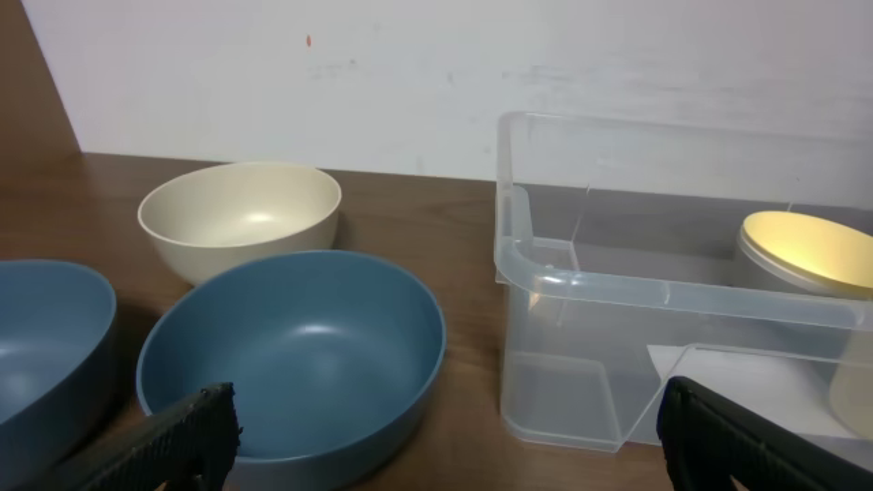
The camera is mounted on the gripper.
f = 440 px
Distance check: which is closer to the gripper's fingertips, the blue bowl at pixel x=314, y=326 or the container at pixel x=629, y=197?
The blue bowl
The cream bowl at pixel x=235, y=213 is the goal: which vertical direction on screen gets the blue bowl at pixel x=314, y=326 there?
Up
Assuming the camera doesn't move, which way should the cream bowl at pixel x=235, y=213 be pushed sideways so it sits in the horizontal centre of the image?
Right
